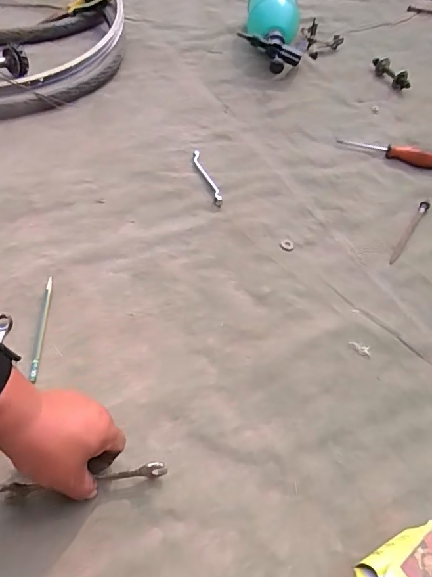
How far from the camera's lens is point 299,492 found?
1.474 ft

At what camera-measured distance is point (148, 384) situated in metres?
0.508

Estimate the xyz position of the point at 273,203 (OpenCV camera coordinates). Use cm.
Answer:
(9.5, -14.1, 71.5)

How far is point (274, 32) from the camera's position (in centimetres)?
89.7

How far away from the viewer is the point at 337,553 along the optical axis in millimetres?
417

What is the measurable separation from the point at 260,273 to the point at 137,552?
37.1 centimetres

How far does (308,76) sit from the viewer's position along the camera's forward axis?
95.8cm

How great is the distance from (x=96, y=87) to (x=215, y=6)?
1.557 feet

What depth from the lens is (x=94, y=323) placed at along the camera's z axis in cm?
55.7

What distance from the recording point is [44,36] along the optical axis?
0.998 meters

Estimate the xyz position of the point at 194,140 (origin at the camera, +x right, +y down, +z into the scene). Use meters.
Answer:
(-0.040, -0.276, 0.807)

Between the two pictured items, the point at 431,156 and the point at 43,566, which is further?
the point at 431,156

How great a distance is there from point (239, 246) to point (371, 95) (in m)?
0.543

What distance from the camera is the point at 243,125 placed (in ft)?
2.725

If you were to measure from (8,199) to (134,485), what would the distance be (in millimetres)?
481

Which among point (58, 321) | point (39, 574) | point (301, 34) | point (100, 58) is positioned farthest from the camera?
point (301, 34)

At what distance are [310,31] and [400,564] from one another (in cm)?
108.6

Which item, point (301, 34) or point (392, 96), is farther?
point (301, 34)

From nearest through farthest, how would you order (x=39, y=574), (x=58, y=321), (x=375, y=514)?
(x=39, y=574) → (x=375, y=514) → (x=58, y=321)

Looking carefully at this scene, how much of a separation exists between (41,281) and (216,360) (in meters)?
0.263

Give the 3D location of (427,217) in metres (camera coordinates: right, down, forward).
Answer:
(0.352, -0.117, 0.718)

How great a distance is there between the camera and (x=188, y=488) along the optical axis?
445 millimetres

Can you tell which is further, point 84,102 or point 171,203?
point 84,102
